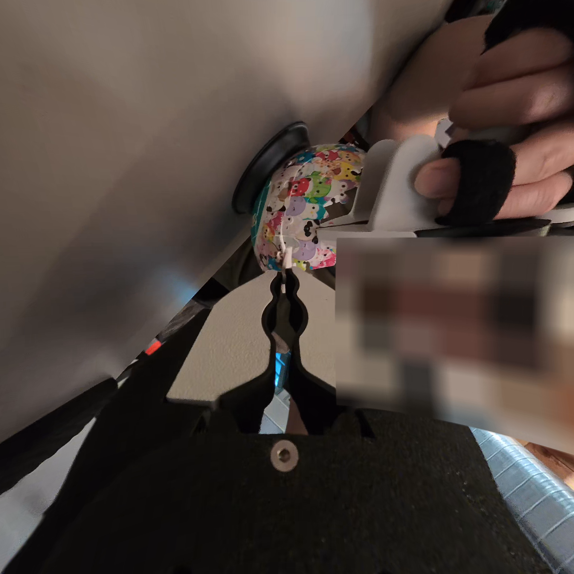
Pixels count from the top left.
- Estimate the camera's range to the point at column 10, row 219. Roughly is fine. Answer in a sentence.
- The point at column 10, row 219 is at a depth of 7 cm.
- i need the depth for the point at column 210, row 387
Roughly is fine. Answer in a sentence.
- Measured from the camera, the point at column 210, row 387 is 7 cm away.
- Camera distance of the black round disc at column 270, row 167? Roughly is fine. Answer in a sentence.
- From the lens, the black round disc at column 270, row 167 is about 18 cm away.
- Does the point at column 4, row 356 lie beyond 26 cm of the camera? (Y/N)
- N
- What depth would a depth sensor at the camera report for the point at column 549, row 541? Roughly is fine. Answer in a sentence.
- By my estimate, the point at column 549, row 541 is 156 cm from the camera.
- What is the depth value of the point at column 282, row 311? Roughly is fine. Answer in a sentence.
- The distance from the camera to the point at column 282, row 311 comes out to 44 cm.
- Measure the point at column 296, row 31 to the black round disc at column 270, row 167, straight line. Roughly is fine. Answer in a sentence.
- The actual distance between the point at column 296, row 31 and the black round disc at column 270, row 167 is close to 8 cm.
